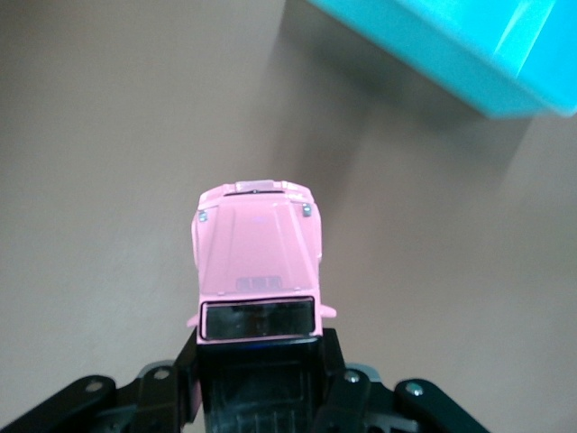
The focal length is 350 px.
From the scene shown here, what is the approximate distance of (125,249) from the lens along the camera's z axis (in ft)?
1.261

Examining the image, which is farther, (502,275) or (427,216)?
(502,275)

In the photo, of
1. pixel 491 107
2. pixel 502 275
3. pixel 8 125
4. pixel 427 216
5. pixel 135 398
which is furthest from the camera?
pixel 502 275

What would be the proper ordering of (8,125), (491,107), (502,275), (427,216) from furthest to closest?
(502,275) > (427,216) > (491,107) > (8,125)

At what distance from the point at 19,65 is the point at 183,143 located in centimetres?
17.2

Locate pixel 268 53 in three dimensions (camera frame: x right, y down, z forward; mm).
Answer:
(-25, -183, 387)

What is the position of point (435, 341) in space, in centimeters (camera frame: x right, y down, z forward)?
(19.5, 16.7, 47.0)

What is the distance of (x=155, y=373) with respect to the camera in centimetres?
11.6

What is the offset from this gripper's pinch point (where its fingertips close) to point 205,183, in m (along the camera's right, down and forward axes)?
(-0.085, -0.098, 0.227)

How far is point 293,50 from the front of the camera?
0.391m

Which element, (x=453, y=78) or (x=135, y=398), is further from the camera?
(x=453, y=78)

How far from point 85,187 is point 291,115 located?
0.779ft

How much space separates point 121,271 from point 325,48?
341 millimetres

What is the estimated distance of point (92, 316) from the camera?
0.387 m

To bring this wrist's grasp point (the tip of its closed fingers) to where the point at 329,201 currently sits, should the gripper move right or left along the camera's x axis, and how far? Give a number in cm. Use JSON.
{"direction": "right", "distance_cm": 5.7}

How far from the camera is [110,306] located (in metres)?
0.389

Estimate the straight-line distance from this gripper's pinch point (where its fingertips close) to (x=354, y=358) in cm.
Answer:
32.6

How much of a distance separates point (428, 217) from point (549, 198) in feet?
0.600

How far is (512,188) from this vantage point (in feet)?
1.516

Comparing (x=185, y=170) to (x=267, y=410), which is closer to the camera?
(x=267, y=410)

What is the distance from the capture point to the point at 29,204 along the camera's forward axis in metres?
0.361

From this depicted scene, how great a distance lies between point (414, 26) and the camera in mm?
325

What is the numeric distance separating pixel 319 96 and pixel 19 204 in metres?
0.342

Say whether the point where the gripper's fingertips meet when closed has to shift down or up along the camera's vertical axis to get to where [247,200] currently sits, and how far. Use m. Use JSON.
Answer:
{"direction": "up", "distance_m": 0.067}

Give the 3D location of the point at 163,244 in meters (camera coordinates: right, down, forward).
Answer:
(-0.143, 0.029, 0.391)

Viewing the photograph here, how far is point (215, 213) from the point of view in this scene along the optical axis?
0.143 metres

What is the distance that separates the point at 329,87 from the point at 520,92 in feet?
0.633
